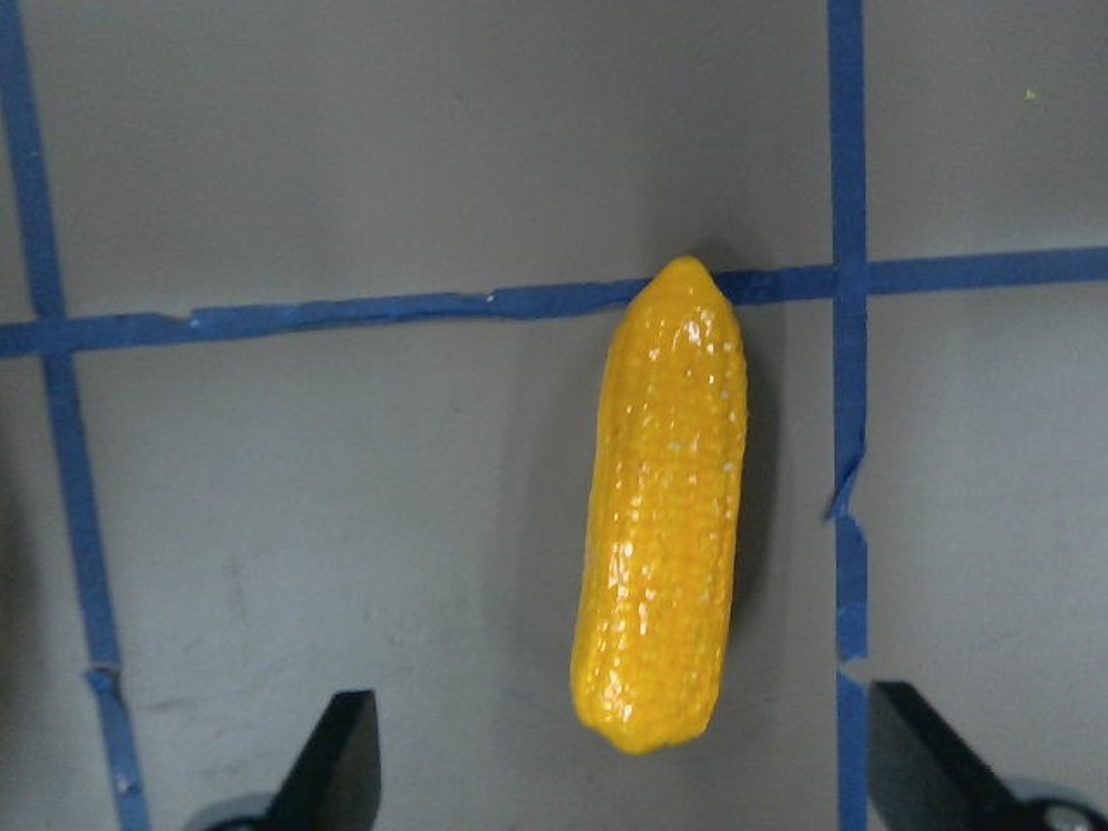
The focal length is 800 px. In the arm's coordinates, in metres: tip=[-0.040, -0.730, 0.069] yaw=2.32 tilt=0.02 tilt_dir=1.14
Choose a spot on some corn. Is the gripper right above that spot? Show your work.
Corn: pixel (665, 520)
Going straight down, the gripper lands at: (603, 618)
Offset right in the image ~ 0.016 m
Offset up in the image ~ 0.027 m
Image right, in the arm's axes = (cos(yaw), sin(yaw)) = (cos(2.32), sin(2.32)) = (-0.681, 0.732)
Image up, in the arm's axes = (-sin(yaw), cos(yaw)) = (-0.732, -0.681)
Move = offset right * image right + offset up * image up = 0.016 * (-0.681, 0.732) + 0.027 * (-0.732, -0.681) = (-0.031, -0.007) m
New position = tip + move = (-0.040, -0.730) + (-0.031, -0.007) = (-0.071, -0.737) m
Length of the move = sqrt((-0.031)**2 + (-0.007)**2) = 0.032 m
Lined up (within 0.02 m)? 0.032 >= 0.02, so no
